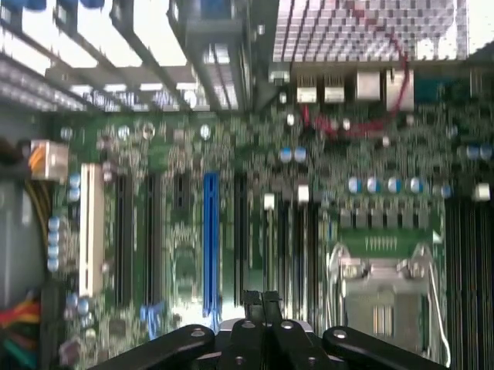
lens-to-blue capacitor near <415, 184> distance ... 0.202 meters.
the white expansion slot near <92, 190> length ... 0.087 meters.
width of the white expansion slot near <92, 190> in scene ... 0.015 meters.
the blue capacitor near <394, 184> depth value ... 0.202 meters.
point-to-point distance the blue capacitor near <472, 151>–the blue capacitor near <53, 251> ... 0.294 meters.
